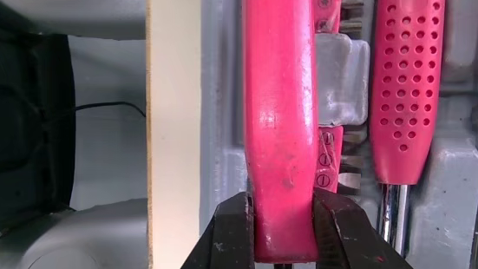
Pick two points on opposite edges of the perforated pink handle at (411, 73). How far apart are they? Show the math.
Physical size ≈ 2.1 cm
Endpoints: (374, 71), (440, 76)
Size in the image = √((440 − 374)² + (76 − 71)²) = 66 px
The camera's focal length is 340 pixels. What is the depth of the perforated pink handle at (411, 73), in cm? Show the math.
Depth = focal length × physical size ÷ size in the image = 340 × 2.1 ÷ 66 = 10.8 cm
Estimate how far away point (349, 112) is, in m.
0.12
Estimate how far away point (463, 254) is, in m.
0.12
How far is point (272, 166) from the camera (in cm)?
8.5
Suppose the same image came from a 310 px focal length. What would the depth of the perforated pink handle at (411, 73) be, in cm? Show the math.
Depth = focal length × physical size ÷ size in the image = 310 × 2.1 ÷ 66 = 9.9 cm
